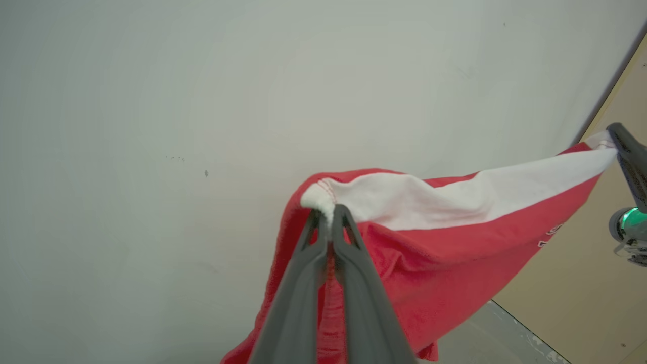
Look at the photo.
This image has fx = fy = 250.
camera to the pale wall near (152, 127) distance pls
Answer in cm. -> Somewhere near 26.9 cm.
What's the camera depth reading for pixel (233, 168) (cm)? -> Pixel (233, 168) sits about 33.9 cm away.
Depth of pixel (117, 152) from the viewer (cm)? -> Maybe 26.1 cm.
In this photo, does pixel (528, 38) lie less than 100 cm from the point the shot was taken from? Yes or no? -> Yes
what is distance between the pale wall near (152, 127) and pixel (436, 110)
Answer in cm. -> 50.3 cm
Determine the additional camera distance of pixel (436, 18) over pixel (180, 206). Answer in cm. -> It's 8.2 cm farther away.
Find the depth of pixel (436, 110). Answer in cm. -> Around 51.5 cm.
